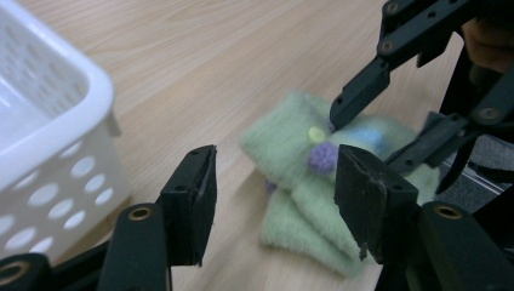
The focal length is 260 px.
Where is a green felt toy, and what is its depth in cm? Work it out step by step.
Location: (291, 142)
Edge pixels: (287, 249), (331, 127)
Span in pixels = √((331 - 287)² + (249 - 127)²) = 130 px
Actual span ≈ 7.0 cm
Distance from the camera = focal length × actual span / span in pixels = 260 × 7.0 / 130 = 14.0 cm
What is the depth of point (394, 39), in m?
0.137
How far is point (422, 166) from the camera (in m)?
0.127
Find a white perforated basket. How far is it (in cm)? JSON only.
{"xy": [63, 183], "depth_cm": 9.5}
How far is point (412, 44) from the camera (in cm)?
13.6
